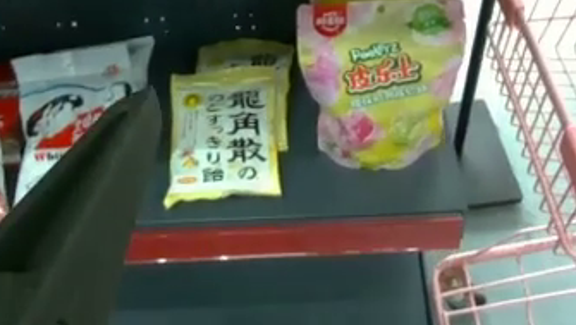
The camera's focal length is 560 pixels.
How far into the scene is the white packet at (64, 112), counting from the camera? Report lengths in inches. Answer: 27.4 inches
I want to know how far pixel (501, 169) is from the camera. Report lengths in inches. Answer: 50.5 inches
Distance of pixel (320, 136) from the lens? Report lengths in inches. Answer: 26.3 inches
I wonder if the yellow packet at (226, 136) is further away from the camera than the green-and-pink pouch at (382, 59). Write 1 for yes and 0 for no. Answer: 1
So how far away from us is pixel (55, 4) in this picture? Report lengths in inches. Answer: 30.0 inches
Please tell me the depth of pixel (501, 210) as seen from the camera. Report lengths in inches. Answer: 48.9 inches
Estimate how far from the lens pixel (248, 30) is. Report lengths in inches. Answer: 30.8 inches
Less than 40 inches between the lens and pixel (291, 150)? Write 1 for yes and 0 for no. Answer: 1
